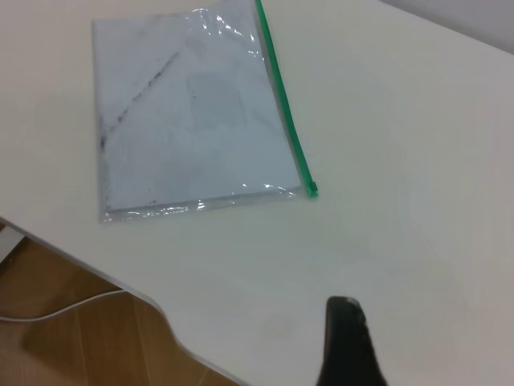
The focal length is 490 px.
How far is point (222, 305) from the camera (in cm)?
47.6
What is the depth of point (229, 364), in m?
0.447
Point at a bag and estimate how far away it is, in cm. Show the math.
Position in the image: (185, 121)
Opposite edges: (97, 120), (275, 96)
Apparent span = √((275 - 97)² + (120 - 96)²) = 180 px
Real span ≈ 21.9 cm
Distance = focal length × real span / apparent span = 490 × 21.9 / 180 = 59.6 cm
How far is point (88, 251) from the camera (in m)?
0.494
